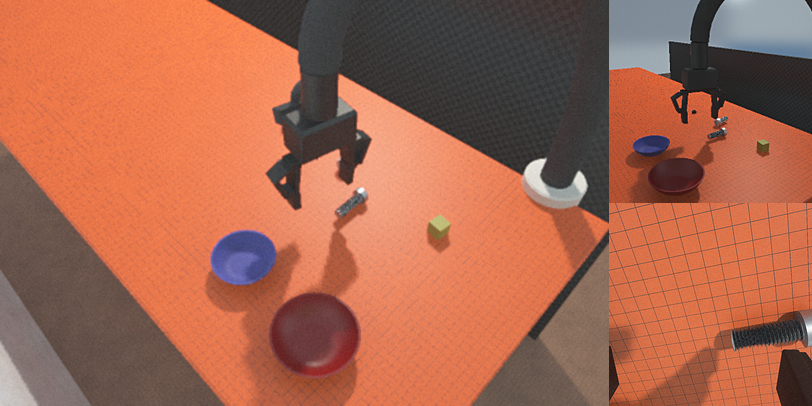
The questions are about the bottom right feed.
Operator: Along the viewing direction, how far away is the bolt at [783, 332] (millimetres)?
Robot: 141
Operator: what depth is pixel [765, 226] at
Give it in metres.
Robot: 0.130
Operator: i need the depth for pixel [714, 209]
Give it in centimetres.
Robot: 12.7
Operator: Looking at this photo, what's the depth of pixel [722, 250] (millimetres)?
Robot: 137
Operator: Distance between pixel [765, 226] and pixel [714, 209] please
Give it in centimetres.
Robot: 3.2
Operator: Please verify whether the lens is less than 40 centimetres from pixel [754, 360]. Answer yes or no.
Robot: Yes
